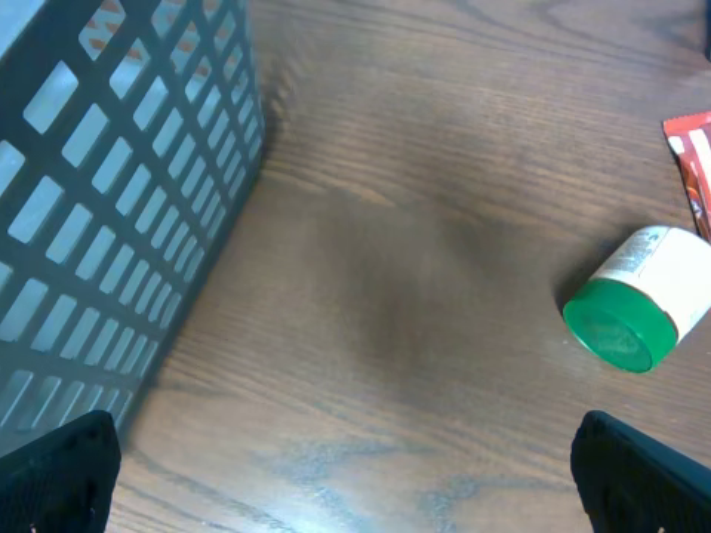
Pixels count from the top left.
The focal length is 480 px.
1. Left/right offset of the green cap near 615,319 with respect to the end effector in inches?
6.8 inches to the right
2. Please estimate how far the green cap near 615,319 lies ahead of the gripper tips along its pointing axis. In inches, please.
7.3 inches
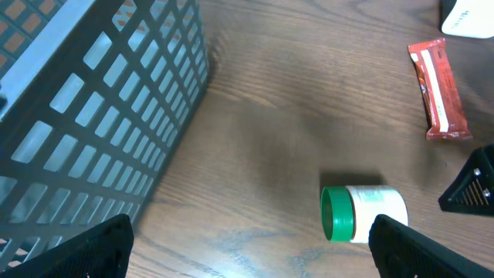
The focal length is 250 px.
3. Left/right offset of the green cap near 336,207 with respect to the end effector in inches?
3.8 inches to the right
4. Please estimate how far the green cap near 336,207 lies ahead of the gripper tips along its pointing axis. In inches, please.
5.7 inches
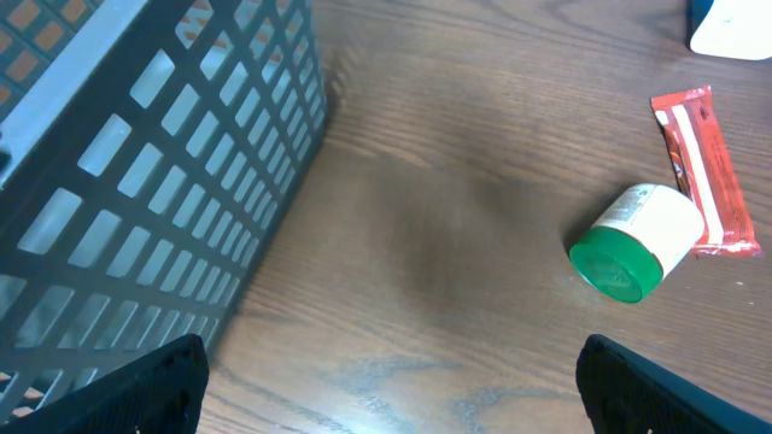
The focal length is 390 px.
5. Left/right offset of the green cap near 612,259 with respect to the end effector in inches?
6.8 inches to the right
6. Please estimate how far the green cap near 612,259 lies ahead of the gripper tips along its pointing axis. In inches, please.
7.3 inches
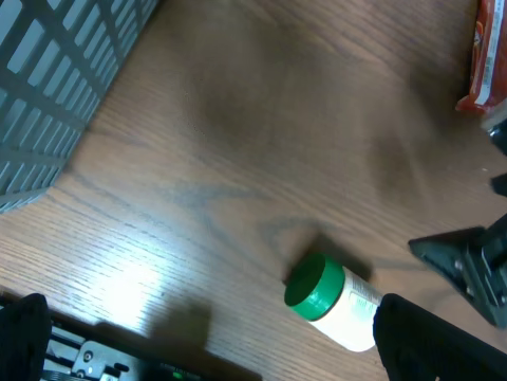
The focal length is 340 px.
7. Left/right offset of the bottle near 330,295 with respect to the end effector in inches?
4.3 inches to the right
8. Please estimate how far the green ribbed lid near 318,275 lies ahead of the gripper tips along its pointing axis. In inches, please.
7.2 inches
